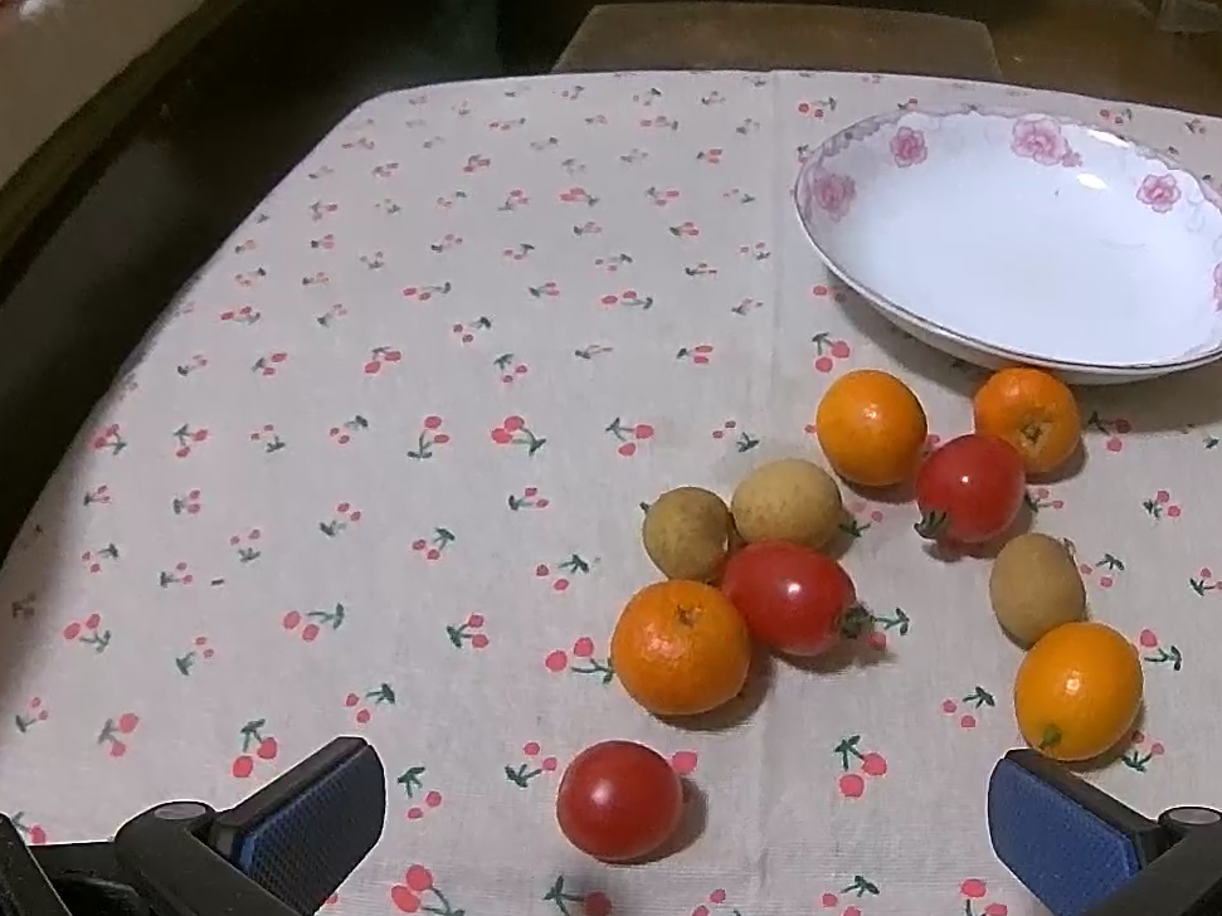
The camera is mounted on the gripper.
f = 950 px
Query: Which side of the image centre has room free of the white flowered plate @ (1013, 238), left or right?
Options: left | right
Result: left
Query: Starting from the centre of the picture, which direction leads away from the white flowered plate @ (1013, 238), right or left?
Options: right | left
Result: left
